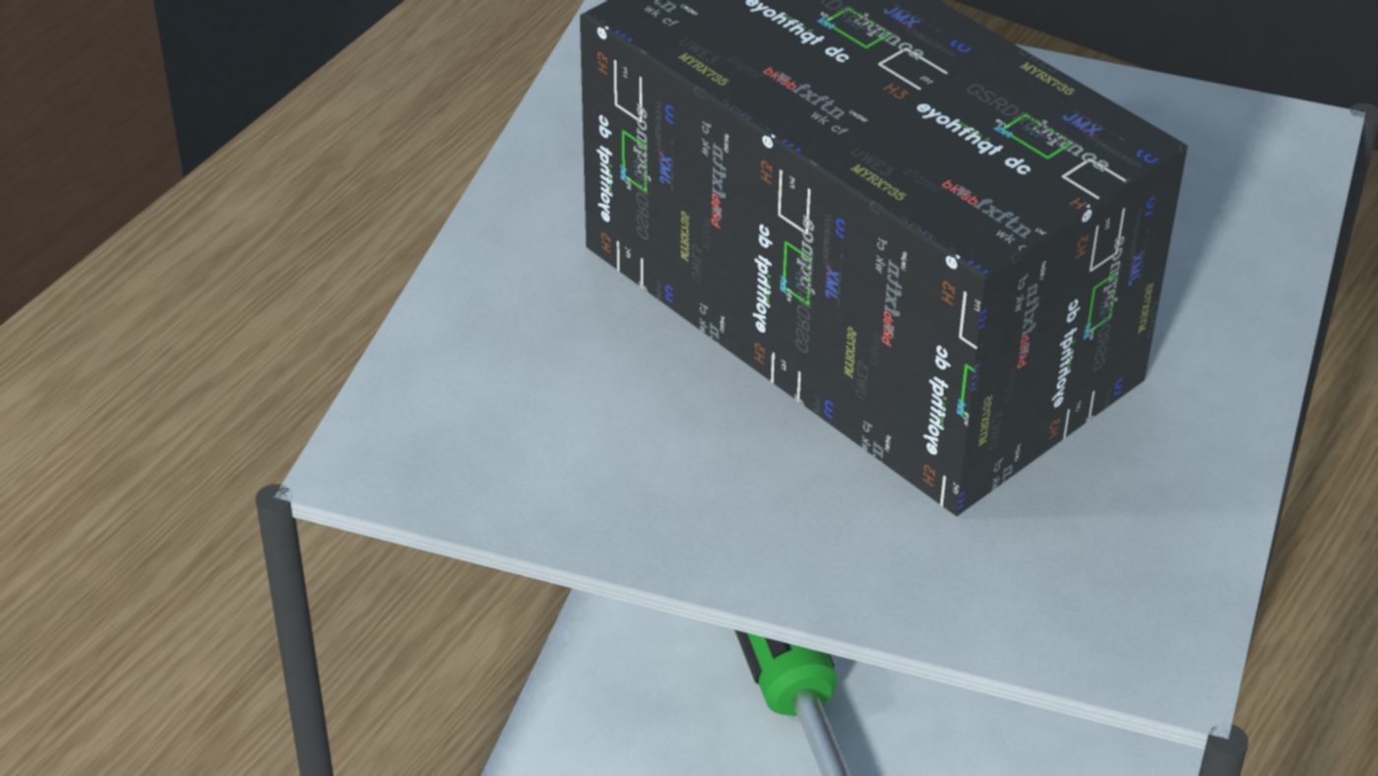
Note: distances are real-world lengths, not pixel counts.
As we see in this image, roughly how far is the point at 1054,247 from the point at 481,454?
14.2 cm

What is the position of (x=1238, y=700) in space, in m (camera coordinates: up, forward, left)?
(-0.103, 0.821, -0.181)

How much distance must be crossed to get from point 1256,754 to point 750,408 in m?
0.29

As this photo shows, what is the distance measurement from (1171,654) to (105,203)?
130.5 cm

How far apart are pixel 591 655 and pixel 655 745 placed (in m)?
0.04

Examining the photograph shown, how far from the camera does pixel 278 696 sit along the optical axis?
0.82m

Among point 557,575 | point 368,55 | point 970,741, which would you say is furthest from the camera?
point 368,55

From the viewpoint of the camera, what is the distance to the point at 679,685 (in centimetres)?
81.7

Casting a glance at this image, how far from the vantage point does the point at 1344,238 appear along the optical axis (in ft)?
2.30

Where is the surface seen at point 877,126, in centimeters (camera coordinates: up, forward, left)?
(5.8, 55.2, -4.2)

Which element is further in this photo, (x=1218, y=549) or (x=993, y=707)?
(x=993, y=707)

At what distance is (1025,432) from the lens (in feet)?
1.86

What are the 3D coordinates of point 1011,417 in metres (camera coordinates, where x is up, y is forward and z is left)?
(-0.006, 0.558, -0.072)

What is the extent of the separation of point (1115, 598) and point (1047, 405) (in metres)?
0.05

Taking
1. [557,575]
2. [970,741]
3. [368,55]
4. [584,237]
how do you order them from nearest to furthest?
[557,575] → [584,237] → [970,741] → [368,55]

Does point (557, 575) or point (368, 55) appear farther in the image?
point (368, 55)

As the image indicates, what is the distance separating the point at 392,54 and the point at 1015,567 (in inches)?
23.13

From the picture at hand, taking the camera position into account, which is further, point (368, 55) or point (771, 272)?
point (368, 55)

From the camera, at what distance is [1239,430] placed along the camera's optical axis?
1.926ft

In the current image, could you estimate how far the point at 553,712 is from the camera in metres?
0.81

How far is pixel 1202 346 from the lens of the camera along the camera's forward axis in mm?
608

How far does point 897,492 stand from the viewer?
0.57 meters

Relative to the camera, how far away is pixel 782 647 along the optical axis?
2.610ft
